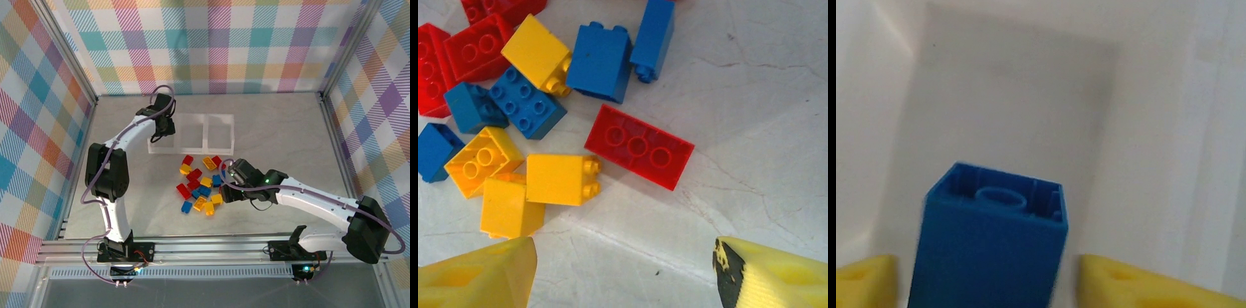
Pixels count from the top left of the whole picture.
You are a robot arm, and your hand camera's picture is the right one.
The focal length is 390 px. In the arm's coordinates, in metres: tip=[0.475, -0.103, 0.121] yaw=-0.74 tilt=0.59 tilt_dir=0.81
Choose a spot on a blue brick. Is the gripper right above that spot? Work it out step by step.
Blue brick: pixel (989, 266)
Spot straight below the gripper: (987, 277)
Offset right in the picture ≈ 0.001 m
Offset up in the picture ≈ 0.003 m
Picture right, in the arm's axes = (cos(yaw), sin(yaw)) = (cos(-0.74), sin(-0.74)) = (0.738, -0.674)
Picture up, in the arm's axes = (-sin(yaw), cos(yaw)) = (0.674, 0.738)
Move = offset right × picture right + offset up × picture up = 0.001 × (0.738, -0.674) + 0.003 × (0.674, 0.738) = (0.003, 0.002) m
New position = tip + move = (0.475, -0.103) + (0.003, 0.002) = (0.478, -0.101) m
Length of the move = √(0.003² + 0.002²) = 0.004 m
Lined up (within 0.02 m)? 0.004 < 0.02, so yes
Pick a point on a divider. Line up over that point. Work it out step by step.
Divider: pixel (1224, 89)
Spot straight below the gripper: (987, 277)
Offset right in the picture ≈ 0.071 m
Offset up in the picture ≈ 0.048 m
Picture right, in the arm's axes = (cos(yaw), sin(yaw)) = (cos(-0.74), sin(-0.74)) = (0.738, -0.674)
Picture up, in the arm's axes = (-sin(yaw), cos(yaw)) = (0.674, 0.738)
Move = offset right × picture right + offset up × picture up = 0.071 × (0.738, -0.674) + 0.048 × (0.674, 0.738) = (0.085, -0.012) m
New position = tip + move = (0.475, -0.103) + (0.085, -0.012) = (0.560, -0.115) m
Length of the move = √(0.085² + (-0.012)²) = 0.086 m
Lined up to begin with (within 0.02 m)? 0.086 ≥ 0.02, so no
